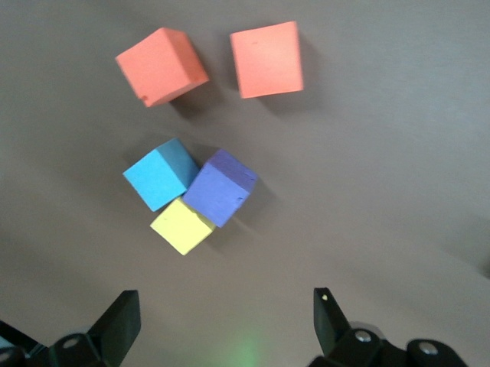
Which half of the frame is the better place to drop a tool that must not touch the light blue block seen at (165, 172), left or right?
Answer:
Right.
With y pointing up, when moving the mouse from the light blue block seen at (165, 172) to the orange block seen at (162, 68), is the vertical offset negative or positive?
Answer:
Positive.
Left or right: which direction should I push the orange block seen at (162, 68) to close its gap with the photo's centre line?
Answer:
Right.
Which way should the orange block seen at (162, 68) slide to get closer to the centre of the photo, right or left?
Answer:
Right.
